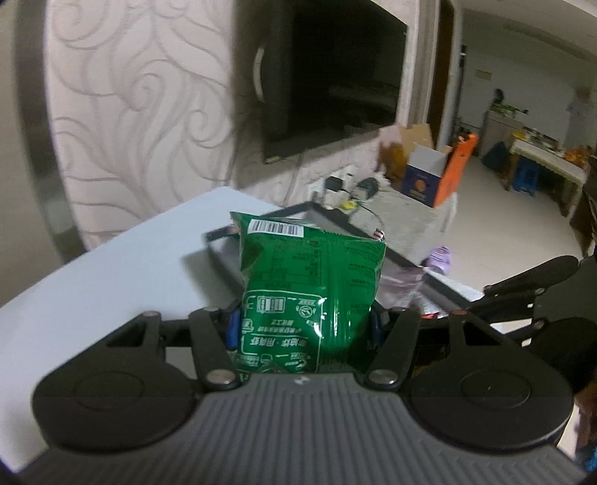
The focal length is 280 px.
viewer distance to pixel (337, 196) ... 119.8 centimetres
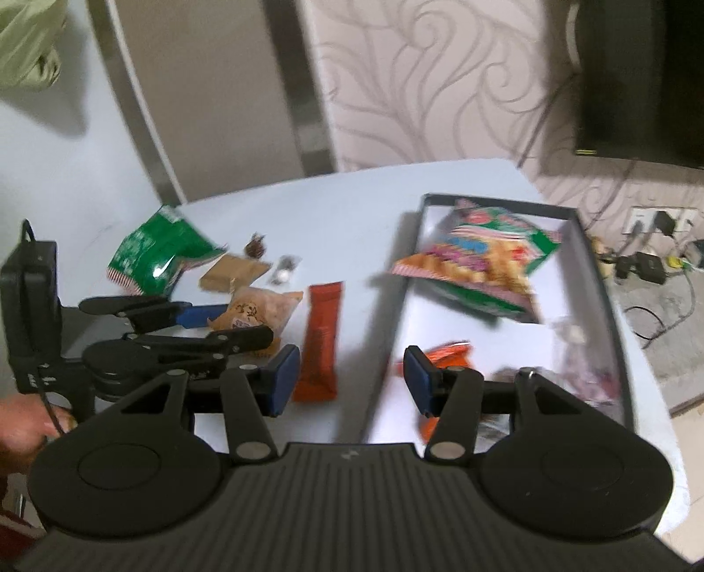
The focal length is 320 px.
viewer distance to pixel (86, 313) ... 19.6 centimetres
